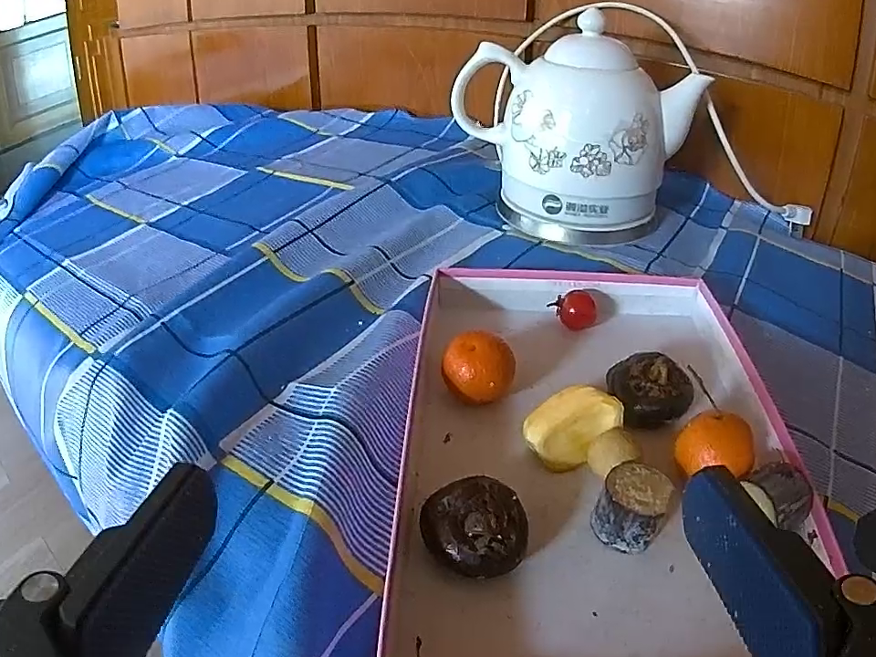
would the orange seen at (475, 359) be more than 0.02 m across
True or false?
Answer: true
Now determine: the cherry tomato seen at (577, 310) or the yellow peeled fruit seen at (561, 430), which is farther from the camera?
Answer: The cherry tomato is further away.
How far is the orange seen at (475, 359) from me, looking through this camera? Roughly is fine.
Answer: 29 cm or so.
